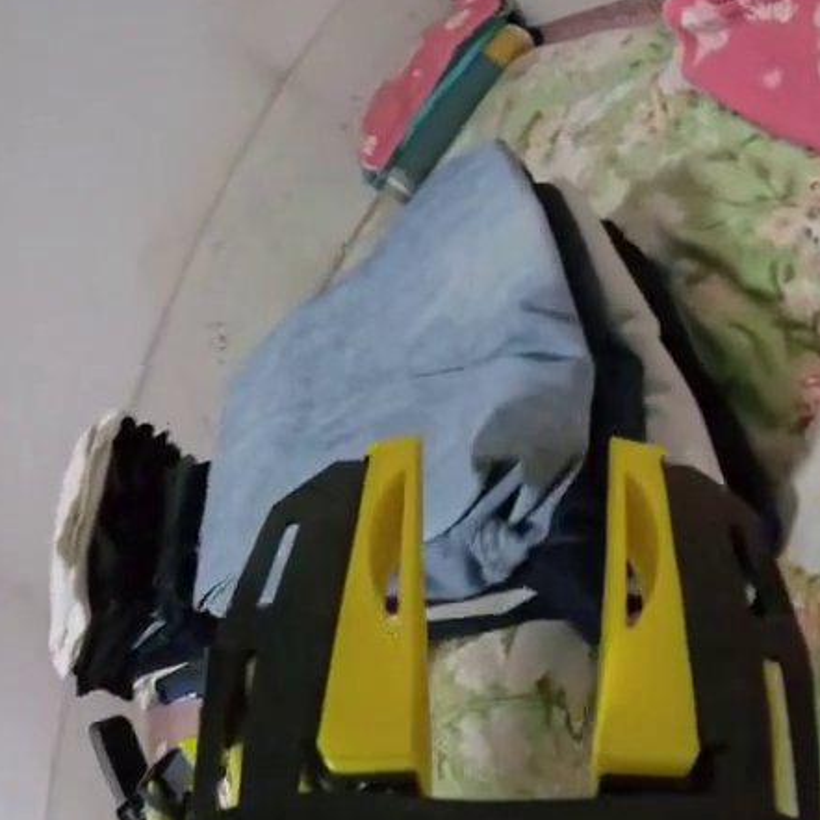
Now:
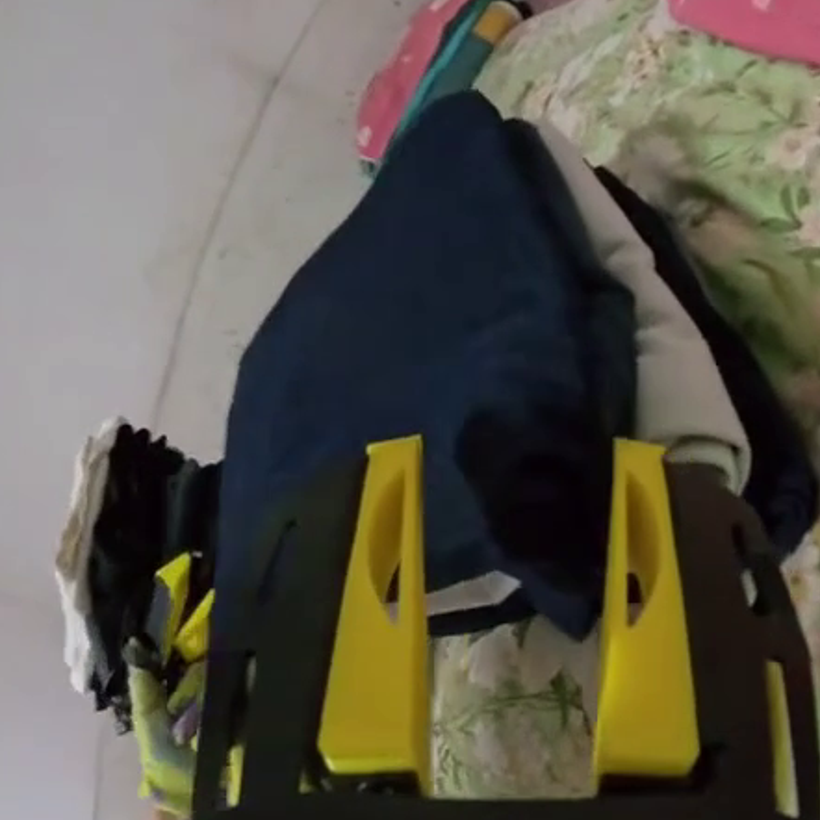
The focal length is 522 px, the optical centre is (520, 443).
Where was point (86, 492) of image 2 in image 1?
[87, 480]
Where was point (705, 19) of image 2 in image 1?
[716, 87]
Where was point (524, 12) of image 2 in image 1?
[536, 38]
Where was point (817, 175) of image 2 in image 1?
[802, 254]
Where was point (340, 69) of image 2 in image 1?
[349, 74]
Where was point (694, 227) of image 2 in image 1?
[688, 286]
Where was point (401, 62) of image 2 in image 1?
[411, 75]
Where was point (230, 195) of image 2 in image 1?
[229, 189]
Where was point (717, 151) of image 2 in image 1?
[715, 217]
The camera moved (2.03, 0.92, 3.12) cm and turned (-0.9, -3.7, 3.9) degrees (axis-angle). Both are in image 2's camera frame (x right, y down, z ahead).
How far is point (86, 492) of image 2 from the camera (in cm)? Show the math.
In image 1: (87, 480)
Lens distortion: too large to triangulate
Depth by eye ≈ 33.5 cm
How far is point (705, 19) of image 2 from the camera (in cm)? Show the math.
In image 1: (716, 87)
Lens distortion: too large to triangulate
Depth by eye ≈ 27.1 cm
